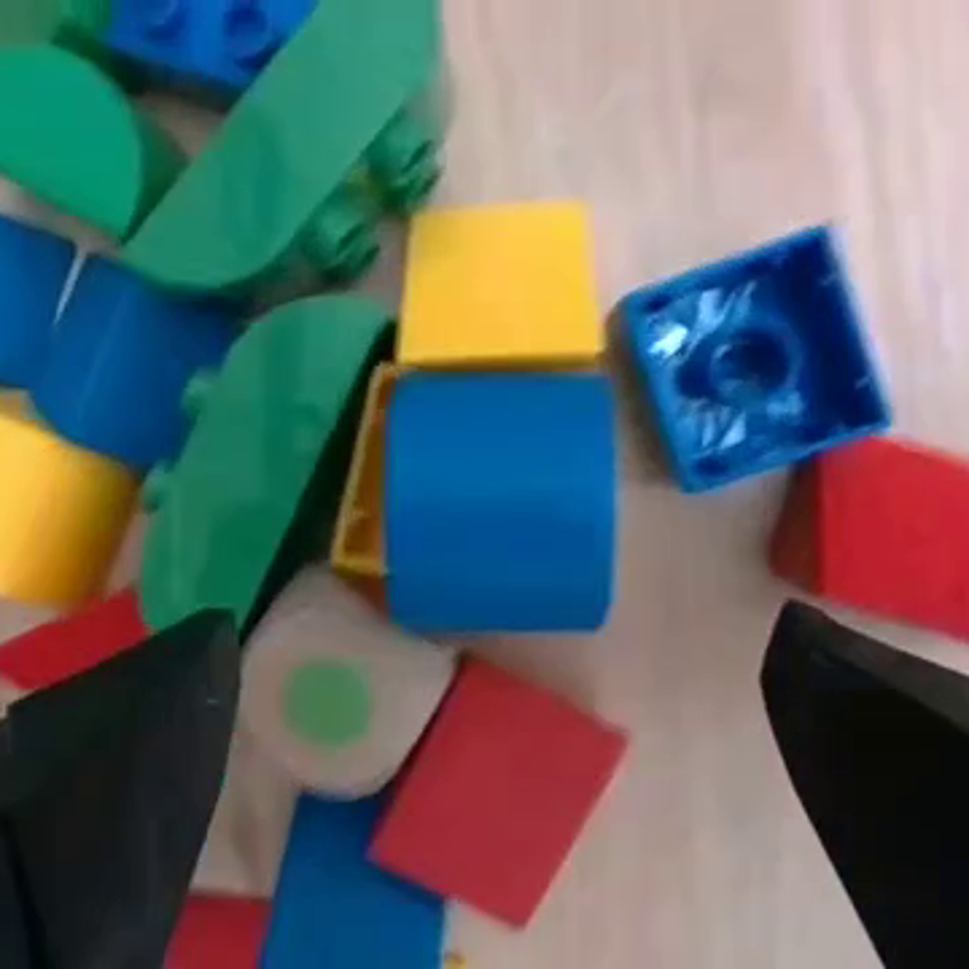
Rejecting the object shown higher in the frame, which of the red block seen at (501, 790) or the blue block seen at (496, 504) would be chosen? the red block
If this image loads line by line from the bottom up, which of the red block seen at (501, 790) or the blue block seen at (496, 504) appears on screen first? the red block
